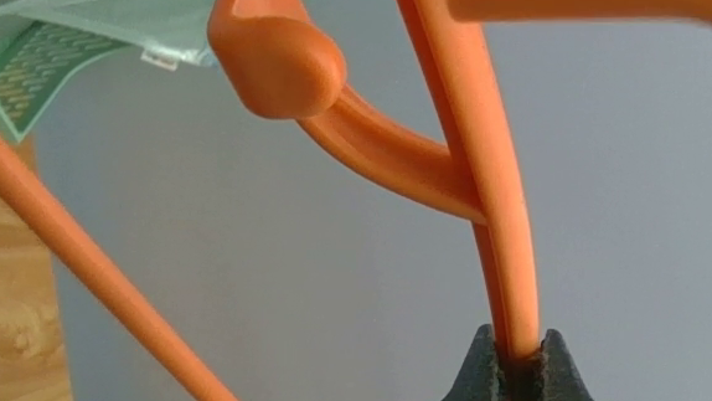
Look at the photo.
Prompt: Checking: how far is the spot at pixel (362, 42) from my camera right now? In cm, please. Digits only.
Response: 75.9

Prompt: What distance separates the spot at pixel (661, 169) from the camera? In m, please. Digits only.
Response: 0.677

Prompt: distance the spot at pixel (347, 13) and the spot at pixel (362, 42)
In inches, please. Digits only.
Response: 1.2

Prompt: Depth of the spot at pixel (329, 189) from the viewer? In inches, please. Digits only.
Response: 29.6

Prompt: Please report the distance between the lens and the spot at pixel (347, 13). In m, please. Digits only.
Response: 0.763

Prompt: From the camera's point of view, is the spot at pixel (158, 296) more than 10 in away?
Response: yes

